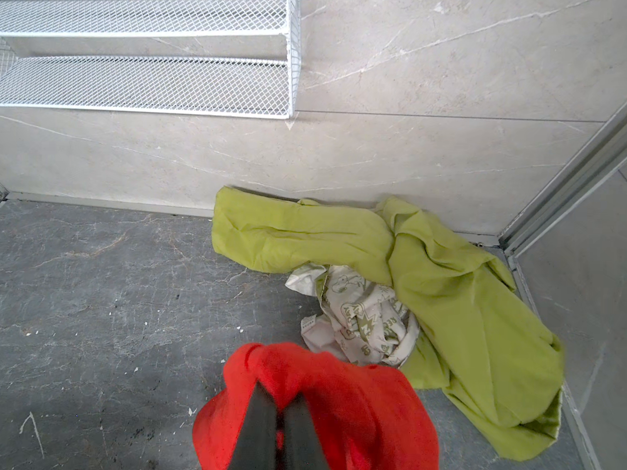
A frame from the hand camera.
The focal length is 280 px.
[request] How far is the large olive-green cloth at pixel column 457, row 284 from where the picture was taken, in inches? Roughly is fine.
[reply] 16in.
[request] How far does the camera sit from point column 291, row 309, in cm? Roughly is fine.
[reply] 49cm.
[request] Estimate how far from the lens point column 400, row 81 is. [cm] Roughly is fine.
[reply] 39cm.
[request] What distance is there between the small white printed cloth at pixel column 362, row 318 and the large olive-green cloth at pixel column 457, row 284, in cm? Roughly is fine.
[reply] 13cm.
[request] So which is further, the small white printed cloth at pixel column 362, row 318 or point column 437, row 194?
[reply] Point column 437, row 194.
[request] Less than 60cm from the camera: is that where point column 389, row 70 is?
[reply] Yes.
